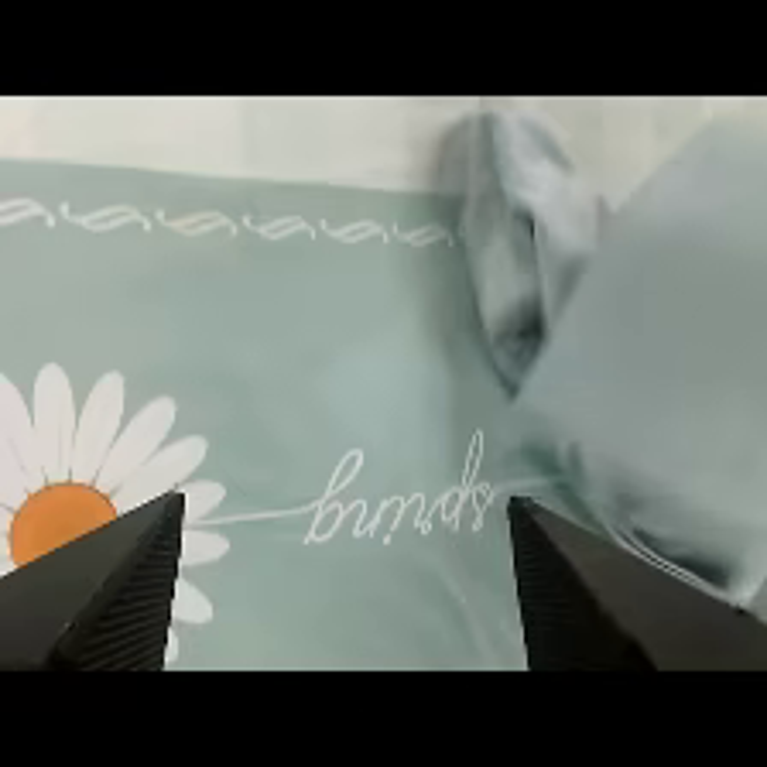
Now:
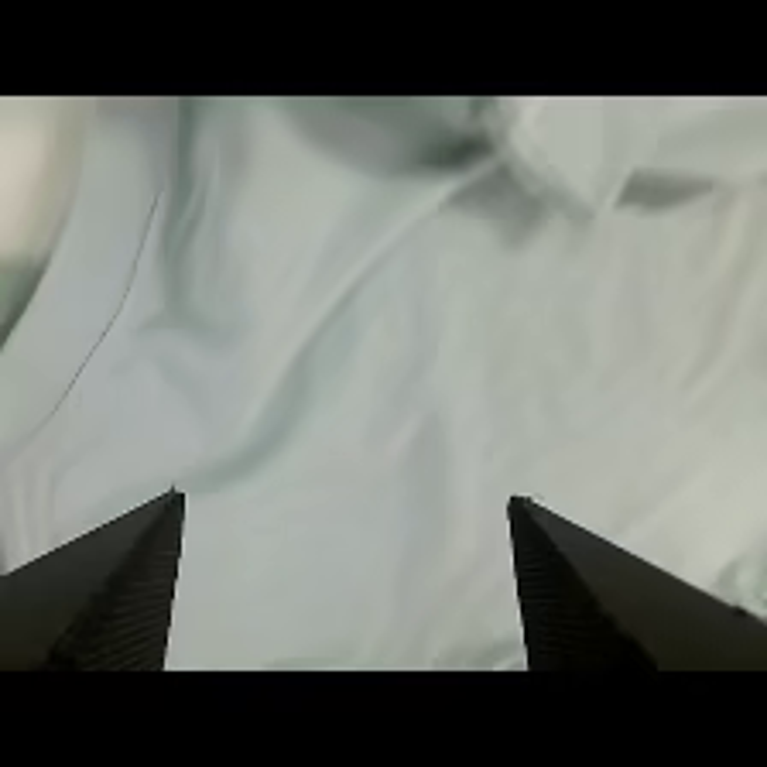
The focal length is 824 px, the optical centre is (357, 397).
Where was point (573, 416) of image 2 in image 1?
[407, 315]
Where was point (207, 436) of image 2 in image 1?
out of view
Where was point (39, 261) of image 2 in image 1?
out of view
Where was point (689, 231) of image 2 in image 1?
[475, 127]
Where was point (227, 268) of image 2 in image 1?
out of view
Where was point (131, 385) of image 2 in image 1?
out of view
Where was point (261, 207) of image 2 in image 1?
out of view
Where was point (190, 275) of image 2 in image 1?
out of view
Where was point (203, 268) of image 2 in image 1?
out of view
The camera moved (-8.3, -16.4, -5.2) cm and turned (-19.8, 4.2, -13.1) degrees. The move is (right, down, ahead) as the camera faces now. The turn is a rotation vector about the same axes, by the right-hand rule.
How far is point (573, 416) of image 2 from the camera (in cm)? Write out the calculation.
Match in image 1: (407, 315)
Lens distortion: small
Corrected for the turn = (407, 315) rotated by (19.8, -4.2, 13.1) degrees = (402, 16)
Shift in y = 16 − 416 = -400 px
Pixels from centre = 16 − 397 = -381 px
Depth = (focal length × move down − pixels from centre × move ahead) / shift = (824 × (-16.4) − (-381) × (-5.2)) / (-400) = (-13513.6 − 1981.2) / (-400) = -15494.8 / (-400) = 38.7 cm
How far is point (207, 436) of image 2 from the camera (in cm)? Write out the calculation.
Match in image 1: out of view, so can't triangulate
Depth ≈ 29.1 cm
